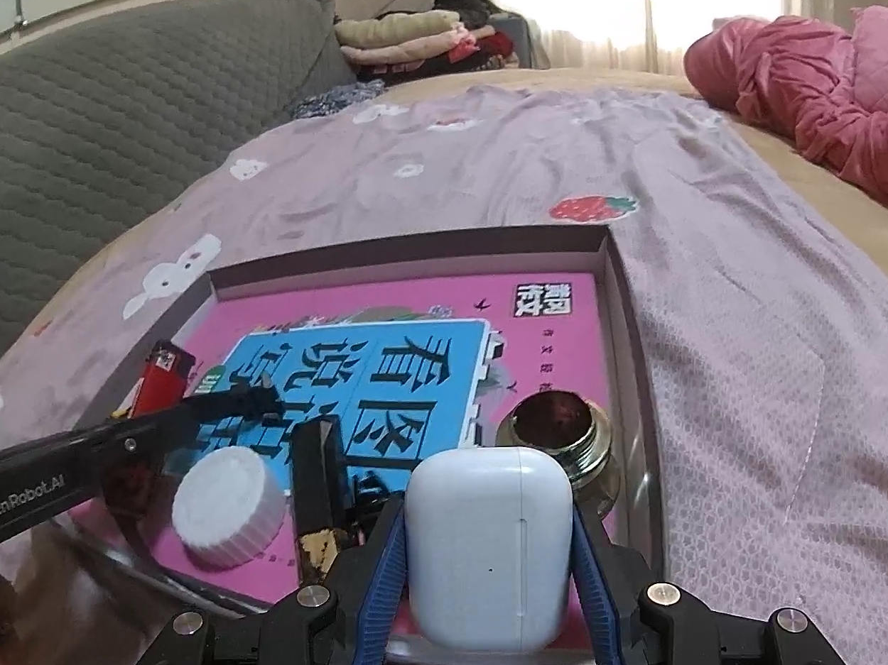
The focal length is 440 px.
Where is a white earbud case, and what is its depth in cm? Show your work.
Pixel: (490, 543)
Endpoints: (406, 549), (570, 549)
Size in the image = 570 - 406 = 164 px
Actual size ≈ 4.1 cm
Distance = focal length * actual size / size in the image = 440 * 4.1 / 164 = 11.0 cm
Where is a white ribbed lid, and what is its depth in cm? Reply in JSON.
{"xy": [227, 507], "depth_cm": 14.1}
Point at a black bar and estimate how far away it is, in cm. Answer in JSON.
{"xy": [316, 486], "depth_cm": 13.9}
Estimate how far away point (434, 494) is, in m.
0.11
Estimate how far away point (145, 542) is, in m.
0.15
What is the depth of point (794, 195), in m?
0.36
